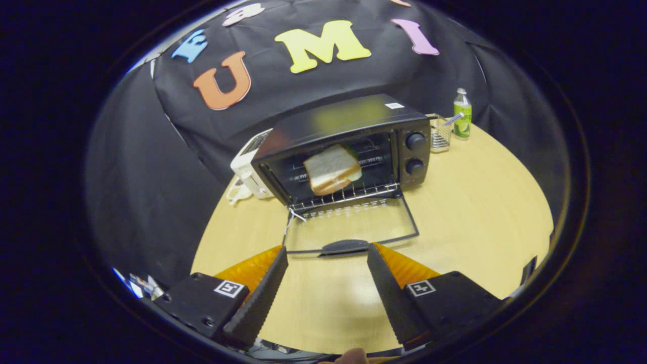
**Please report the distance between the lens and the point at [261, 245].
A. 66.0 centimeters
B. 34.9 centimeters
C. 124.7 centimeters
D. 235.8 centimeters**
B

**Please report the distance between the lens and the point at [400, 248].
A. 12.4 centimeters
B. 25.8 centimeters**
B

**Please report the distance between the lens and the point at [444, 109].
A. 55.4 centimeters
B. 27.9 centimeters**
A

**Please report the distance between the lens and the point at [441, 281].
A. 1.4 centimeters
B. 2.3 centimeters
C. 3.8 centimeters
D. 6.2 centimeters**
D

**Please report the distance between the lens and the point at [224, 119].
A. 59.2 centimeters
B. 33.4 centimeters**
A

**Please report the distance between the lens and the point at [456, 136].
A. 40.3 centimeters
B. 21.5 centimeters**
A

